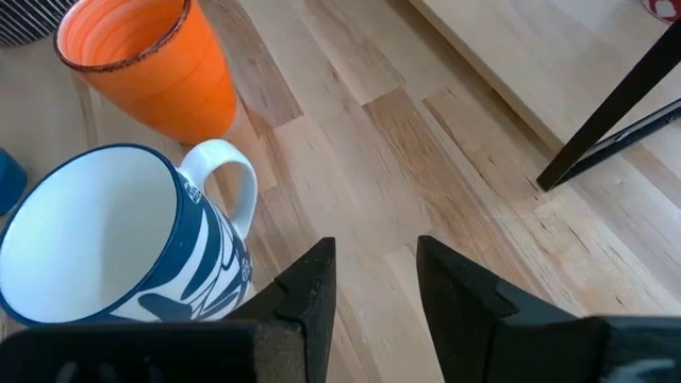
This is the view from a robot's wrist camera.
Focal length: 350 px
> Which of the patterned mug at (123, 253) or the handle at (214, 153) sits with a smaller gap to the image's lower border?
the patterned mug
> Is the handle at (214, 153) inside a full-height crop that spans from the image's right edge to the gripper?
no
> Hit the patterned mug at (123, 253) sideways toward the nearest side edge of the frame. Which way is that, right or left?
left
